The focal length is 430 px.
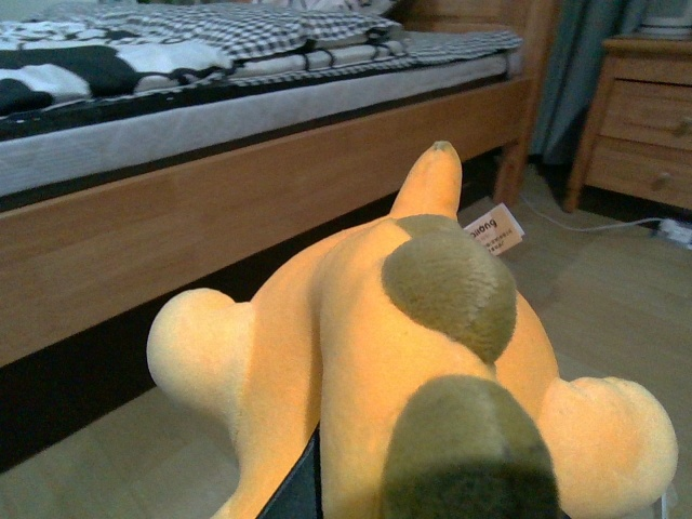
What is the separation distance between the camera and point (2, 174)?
0.421 m

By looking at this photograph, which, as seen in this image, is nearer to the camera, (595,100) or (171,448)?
(171,448)

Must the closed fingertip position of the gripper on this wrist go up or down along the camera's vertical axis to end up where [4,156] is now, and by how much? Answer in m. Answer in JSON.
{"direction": "up", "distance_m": 0.128}

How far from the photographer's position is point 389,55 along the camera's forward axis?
84.7cm

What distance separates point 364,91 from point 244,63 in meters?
0.221

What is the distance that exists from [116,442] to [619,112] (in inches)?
64.33

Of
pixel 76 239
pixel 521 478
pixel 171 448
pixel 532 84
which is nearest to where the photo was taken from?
pixel 521 478

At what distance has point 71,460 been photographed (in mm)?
652

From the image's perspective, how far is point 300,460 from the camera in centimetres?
7.6

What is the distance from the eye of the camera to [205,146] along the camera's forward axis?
57.4 centimetres

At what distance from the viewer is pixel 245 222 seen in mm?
634

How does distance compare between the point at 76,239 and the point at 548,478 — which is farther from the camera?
the point at 76,239

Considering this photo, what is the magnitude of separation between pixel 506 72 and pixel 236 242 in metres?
0.936

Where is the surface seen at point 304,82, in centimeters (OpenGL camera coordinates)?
(-6.5, 28.7, -67.8)

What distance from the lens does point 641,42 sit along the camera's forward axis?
127.0 cm

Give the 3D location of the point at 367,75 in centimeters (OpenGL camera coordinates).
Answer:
(3.8, 33.9, -76.8)

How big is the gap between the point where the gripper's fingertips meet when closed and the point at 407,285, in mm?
44

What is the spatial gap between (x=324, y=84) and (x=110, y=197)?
0.380 m

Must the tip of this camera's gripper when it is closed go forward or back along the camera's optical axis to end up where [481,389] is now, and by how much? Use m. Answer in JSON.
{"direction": "back", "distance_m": 0.051}

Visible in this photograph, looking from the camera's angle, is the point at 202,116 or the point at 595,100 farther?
the point at 595,100

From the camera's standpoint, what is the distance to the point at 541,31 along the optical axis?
1181 mm

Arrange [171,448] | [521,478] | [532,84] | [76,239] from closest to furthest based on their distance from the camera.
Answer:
[521,478] → [76,239] → [171,448] → [532,84]

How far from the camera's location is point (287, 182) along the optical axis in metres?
0.664

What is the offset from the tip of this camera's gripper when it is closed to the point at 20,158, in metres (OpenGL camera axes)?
(-0.335, 0.128, -0.327)

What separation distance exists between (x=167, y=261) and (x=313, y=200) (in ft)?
0.828

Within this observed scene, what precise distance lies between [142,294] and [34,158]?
7.79 inches

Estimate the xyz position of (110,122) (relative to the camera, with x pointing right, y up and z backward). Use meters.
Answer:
(-0.264, 0.159, -0.480)
